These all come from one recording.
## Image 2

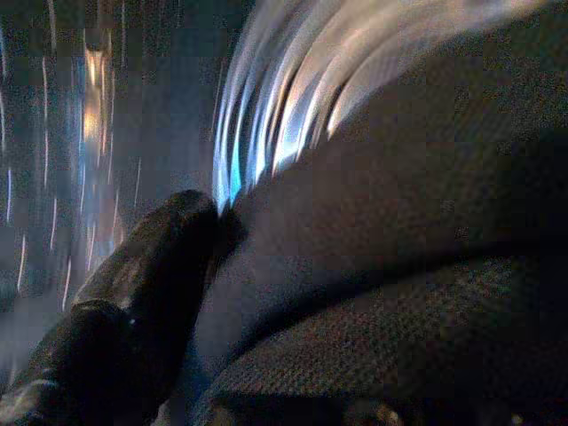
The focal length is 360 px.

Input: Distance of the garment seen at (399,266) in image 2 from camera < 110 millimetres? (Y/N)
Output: Y.
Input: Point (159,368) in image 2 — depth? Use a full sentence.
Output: The camera sees point (159,368) in image 2 at a depth of 62 millimetres.
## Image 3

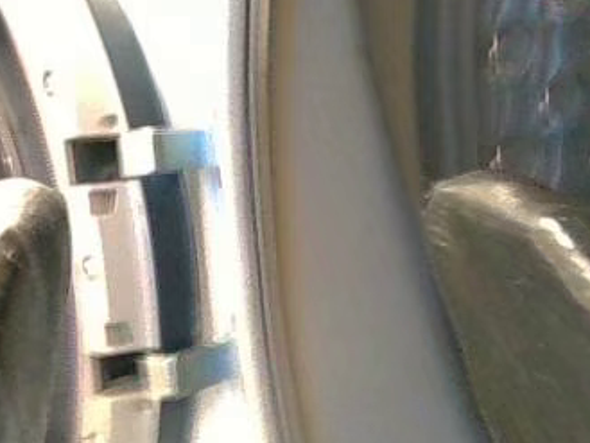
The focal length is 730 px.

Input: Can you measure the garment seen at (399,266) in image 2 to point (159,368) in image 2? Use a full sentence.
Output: A straight line from the garment seen at (399,266) in image 2 to point (159,368) in image 2 would be 44 millimetres long.
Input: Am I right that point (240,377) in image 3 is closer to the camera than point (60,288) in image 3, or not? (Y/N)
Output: N.
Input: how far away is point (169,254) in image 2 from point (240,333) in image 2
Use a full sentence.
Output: Between point (240,333) in image 2 and point (169,254) in image 2, the distance is 20 millimetres.
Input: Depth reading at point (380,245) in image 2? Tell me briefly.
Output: The depth of point (380,245) in image 2 is 57 millimetres.
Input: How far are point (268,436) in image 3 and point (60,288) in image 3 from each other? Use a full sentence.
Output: Point (268,436) in image 3 and point (60,288) in image 3 are 174 millimetres apart.
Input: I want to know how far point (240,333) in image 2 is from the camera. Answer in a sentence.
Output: The distance from the camera to point (240,333) in image 2 comes out to 63 millimetres.
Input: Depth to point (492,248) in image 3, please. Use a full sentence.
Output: The picture puts point (492,248) in image 3 at a depth of 85 millimetres.
